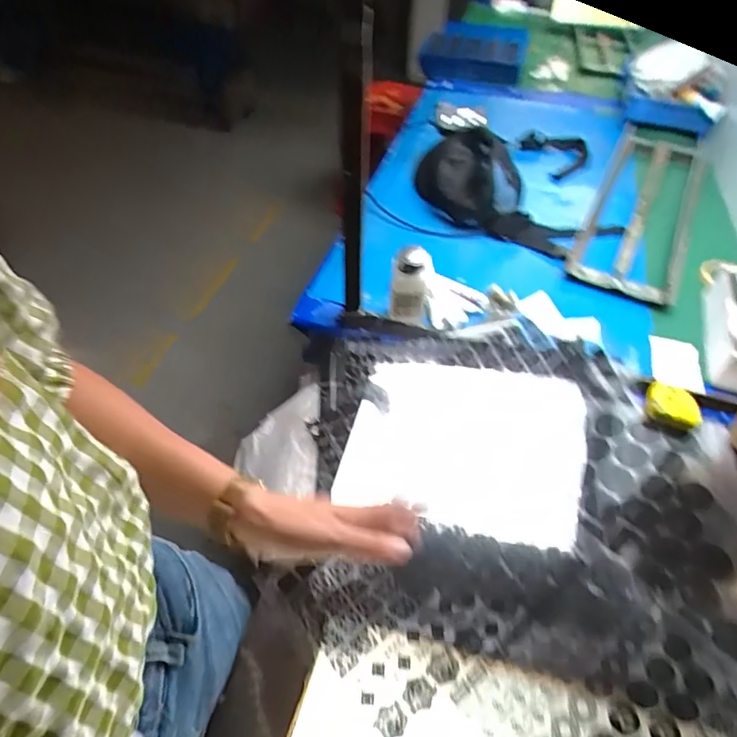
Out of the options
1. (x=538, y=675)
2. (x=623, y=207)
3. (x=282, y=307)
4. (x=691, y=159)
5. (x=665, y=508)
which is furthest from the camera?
(x=282, y=307)

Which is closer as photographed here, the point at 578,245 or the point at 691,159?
the point at 578,245

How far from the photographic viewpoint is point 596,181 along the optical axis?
1.189 meters

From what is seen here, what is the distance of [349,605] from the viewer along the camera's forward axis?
51.1 centimetres

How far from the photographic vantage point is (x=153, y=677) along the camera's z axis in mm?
343

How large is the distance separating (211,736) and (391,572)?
33.7 centimetres

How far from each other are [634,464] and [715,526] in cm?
10.5

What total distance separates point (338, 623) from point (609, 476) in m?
0.373

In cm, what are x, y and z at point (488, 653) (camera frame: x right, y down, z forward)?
(11.5, 27.3, 48.3)

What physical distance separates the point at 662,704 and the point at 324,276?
84.2 centimetres

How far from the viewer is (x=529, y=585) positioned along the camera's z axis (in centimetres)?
52.6

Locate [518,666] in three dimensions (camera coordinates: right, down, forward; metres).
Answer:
(0.142, 0.282, 0.477)

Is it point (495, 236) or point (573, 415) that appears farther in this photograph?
point (495, 236)

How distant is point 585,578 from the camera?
533mm

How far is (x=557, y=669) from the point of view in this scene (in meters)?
0.478

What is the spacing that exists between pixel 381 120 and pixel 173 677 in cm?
200.7

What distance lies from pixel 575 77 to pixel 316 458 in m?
1.932

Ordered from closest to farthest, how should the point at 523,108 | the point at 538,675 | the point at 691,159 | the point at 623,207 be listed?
1. the point at 538,675
2. the point at 623,207
3. the point at 691,159
4. the point at 523,108

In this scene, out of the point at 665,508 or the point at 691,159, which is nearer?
the point at 665,508

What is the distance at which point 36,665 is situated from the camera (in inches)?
7.59

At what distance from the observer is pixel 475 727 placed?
1.461 ft

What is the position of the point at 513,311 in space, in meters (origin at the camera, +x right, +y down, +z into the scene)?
(0.213, -0.084, 0.742)

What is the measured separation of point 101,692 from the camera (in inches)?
9.26
